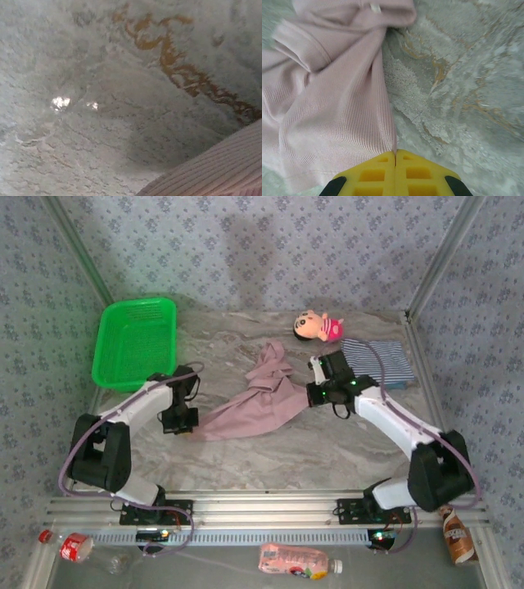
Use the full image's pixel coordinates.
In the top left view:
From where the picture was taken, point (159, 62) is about 4.2 inches away.
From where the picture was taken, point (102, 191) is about 5.3 inches away.
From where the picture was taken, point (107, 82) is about 4.4 inches away.
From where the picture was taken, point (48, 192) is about 5.4 inches away.
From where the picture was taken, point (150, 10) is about 3.9 inches away.
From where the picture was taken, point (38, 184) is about 5.3 inches away.
